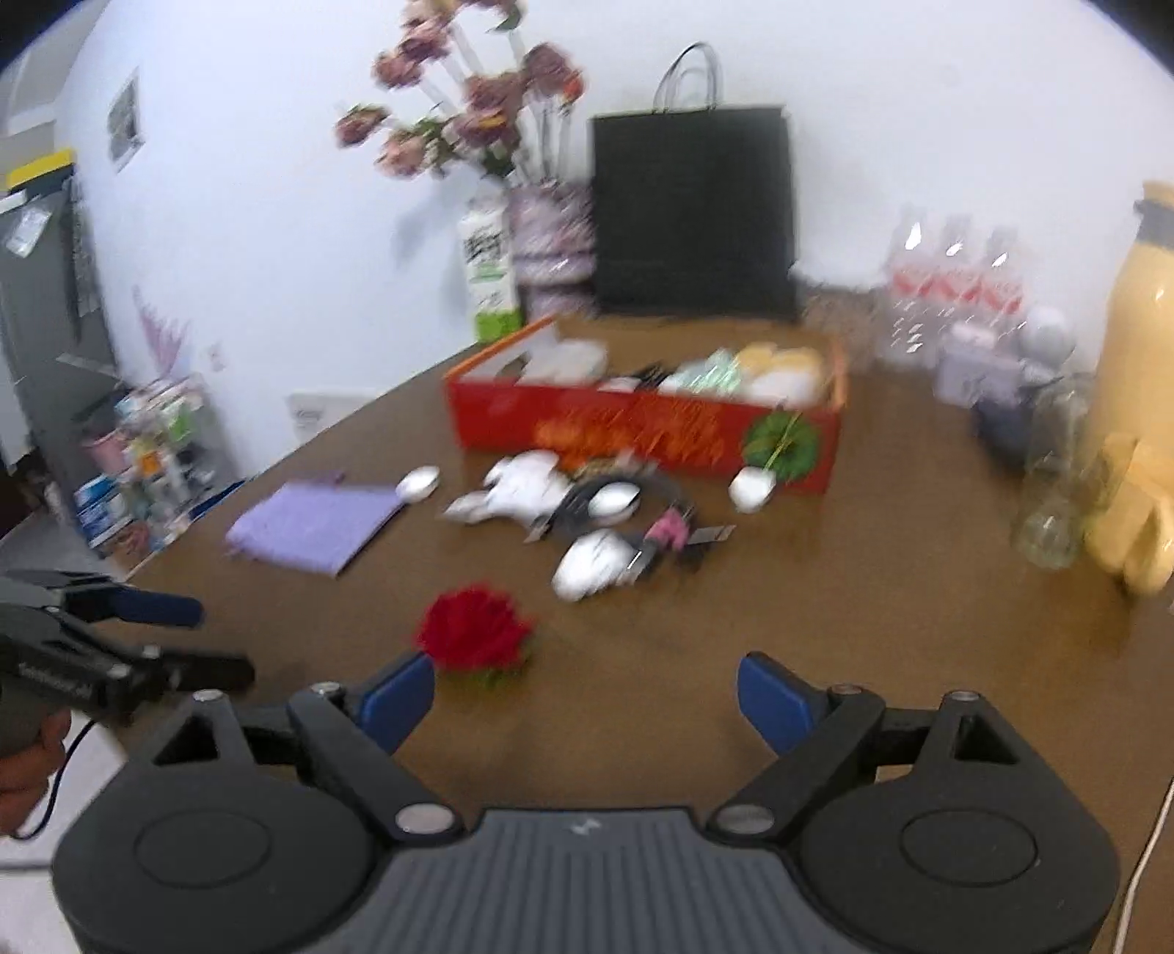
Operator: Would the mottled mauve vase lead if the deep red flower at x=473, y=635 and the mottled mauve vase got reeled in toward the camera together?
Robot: No
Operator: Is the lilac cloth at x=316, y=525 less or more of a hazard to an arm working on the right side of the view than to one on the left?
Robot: Less
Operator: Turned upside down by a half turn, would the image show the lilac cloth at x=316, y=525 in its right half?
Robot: Yes
